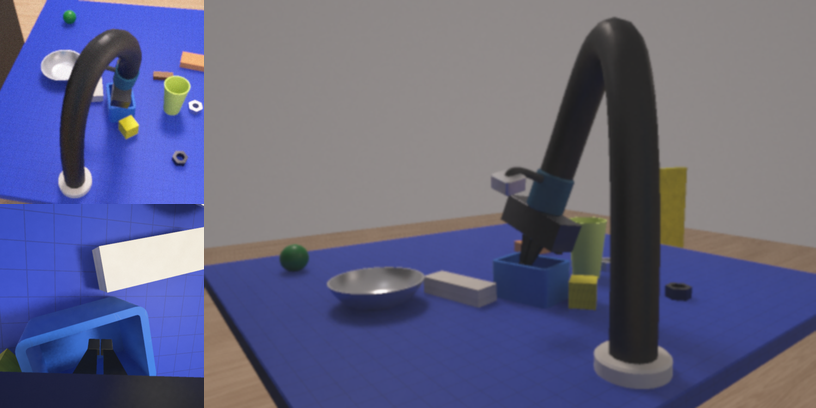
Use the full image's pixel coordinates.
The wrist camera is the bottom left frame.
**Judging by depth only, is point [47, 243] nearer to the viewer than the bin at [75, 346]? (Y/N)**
Y

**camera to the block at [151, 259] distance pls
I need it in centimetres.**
17.9 cm

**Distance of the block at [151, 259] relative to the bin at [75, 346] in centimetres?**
13.2 cm

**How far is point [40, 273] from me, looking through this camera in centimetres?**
17.7 cm

